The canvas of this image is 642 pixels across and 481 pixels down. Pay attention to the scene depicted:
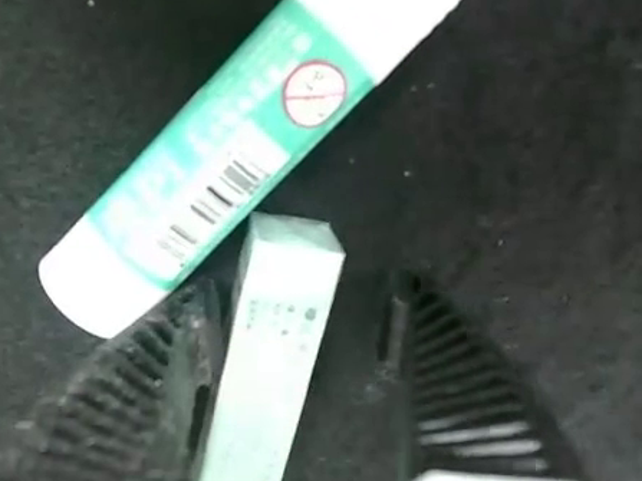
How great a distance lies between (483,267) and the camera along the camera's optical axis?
0.457ft

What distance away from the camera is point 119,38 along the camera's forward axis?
0.116 m

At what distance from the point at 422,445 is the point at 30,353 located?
0.089m

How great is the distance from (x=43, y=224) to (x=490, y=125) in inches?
3.57

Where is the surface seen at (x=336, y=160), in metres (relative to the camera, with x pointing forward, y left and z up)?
(0.126, -0.003, 0.016)

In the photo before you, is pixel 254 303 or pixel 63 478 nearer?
pixel 63 478

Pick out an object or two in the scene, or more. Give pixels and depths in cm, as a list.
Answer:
- pale green eraser (267, 366): 12.5 cm
- green-and-white glue stick (256, 108): 10.7 cm

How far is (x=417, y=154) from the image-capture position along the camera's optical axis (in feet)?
0.420

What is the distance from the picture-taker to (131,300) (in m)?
0.119

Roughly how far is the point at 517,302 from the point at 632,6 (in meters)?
0.062

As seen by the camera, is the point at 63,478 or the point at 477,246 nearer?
the point at 63,478

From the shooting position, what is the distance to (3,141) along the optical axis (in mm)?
119

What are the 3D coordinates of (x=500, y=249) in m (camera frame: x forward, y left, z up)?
(0.139, -0.037, -0.002)

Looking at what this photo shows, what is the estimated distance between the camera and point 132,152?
12.4cm

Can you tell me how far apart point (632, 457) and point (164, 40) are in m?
0.144

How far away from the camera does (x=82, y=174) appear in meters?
0.124

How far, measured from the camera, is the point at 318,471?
0.154 metres
